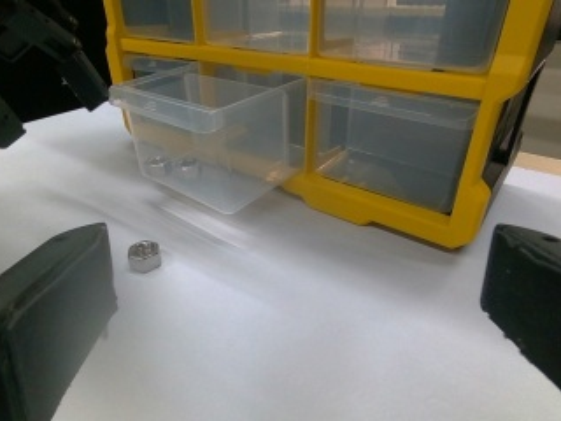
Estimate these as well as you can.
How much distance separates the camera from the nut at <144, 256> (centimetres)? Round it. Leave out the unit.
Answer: 25
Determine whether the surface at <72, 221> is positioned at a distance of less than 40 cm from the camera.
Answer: Yes.
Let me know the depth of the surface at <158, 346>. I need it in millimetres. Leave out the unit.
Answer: 203
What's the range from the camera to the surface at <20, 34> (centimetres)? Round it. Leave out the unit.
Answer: 24
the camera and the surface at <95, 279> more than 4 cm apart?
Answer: Yes.
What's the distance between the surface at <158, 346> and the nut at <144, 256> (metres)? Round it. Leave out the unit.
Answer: 0.07
